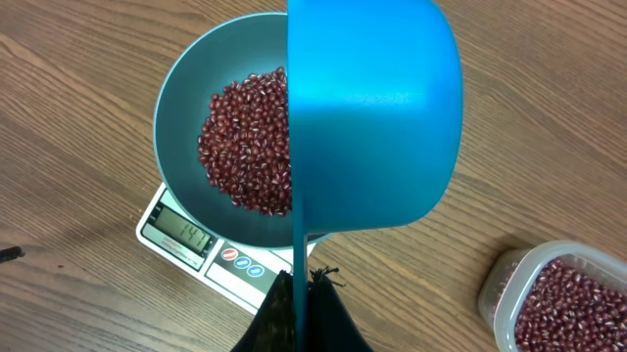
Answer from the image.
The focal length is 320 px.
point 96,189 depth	315 millimeters
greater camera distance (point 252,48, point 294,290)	point 252,48
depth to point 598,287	279 millimeters
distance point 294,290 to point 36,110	377 millimeters
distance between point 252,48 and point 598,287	363 millimeters
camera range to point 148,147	318 millimeters
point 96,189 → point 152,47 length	154 millimeters
